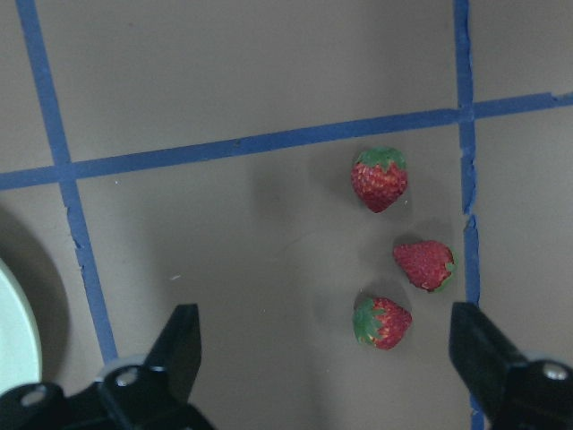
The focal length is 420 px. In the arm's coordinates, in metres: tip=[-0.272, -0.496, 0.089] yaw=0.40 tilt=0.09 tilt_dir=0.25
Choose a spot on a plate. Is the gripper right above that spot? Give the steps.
Plate: at (21, 351)
Where the gripper would land: (302, 243)
Gap right in the image ≈ -0.163 m
Gap up in the image ≈ -0.054 m
Image right, in the arm's axes = (cos(yaw), sin(yaw)) = (cos(0.40), sin(0.40)) = (0.921, 0.389)
Image up, in the arm's axes = (-sin(yaw), cos(yaw)) = (-0.389, 0.921)
Move = gap right · image right + gap up · image up = -0.163 · (0.921, 0.389) + (-0.054) · (-0.389, 0.921) = (-0.129, -0.113) m
Target = tip + move = (-0.272, -0.496) + (-0.129, -0.113) = (-0.401, -0.609) m
Length of the move = √((-0.129)² + (-0.113)²) = 0.171 m
Lined up (within 0.02 m)? 0.171 ≥ 0.02, so no
